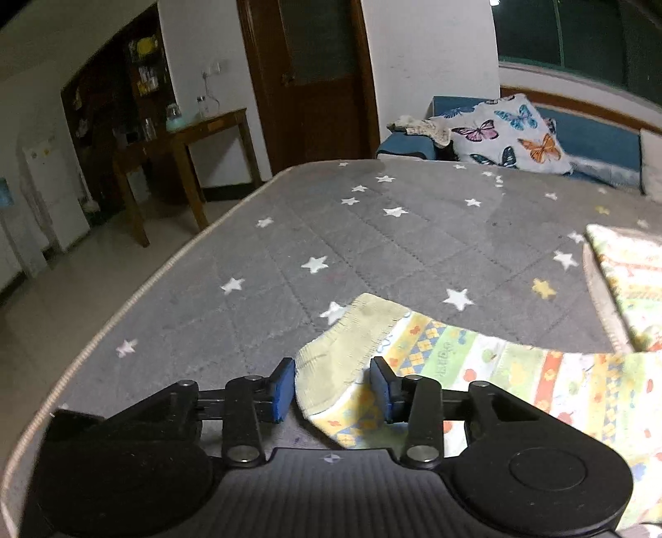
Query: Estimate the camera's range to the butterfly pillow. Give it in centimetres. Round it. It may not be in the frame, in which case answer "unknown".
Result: 113 cm.
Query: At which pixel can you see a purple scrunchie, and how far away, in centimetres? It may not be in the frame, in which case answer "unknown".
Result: unknown
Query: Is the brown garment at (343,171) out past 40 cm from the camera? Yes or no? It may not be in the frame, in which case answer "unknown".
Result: unknown
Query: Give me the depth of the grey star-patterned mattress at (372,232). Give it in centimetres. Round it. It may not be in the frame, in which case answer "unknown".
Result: 31 cm.
